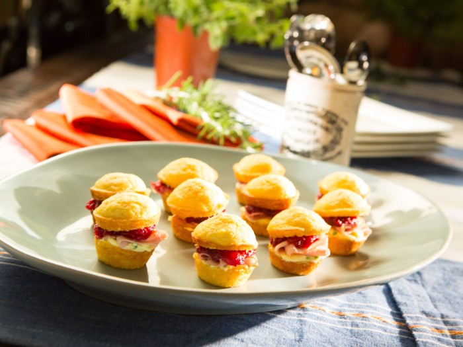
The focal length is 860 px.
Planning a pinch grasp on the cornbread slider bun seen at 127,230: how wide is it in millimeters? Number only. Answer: 58
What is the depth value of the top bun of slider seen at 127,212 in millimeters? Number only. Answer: 680
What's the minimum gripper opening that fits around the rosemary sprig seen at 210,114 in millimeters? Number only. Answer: 53
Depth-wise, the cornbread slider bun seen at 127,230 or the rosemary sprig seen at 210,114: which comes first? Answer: cornbread slider bun
